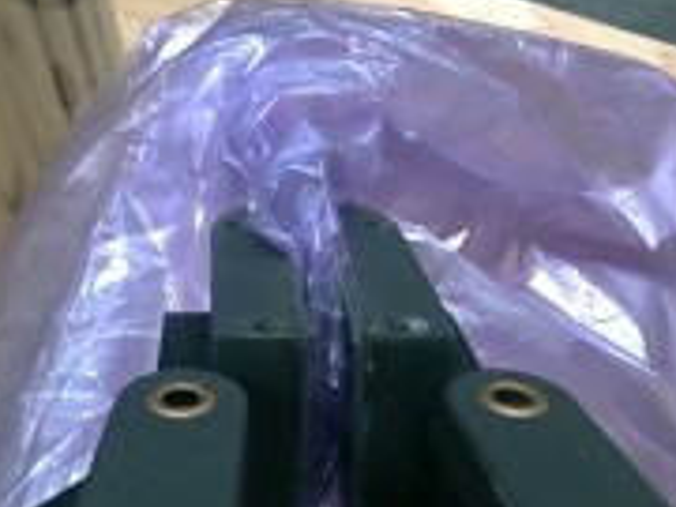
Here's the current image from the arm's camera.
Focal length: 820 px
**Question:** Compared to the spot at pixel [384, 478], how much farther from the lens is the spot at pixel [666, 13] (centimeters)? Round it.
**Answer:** 149 cm

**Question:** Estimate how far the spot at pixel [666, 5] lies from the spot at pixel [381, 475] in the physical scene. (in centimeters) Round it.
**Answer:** 169 cm

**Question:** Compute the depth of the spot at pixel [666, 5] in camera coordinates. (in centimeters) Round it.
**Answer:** 158 cm

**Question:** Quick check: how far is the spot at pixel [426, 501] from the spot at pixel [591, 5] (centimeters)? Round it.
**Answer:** 166 cm

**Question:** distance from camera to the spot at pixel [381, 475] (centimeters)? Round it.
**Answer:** 8 cm

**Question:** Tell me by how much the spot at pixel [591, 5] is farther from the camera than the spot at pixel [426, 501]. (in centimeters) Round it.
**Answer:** 152 cm

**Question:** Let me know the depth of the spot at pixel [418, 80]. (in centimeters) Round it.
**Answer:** 14 cm

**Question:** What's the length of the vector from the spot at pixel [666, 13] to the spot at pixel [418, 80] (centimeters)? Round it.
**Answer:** 160 cm

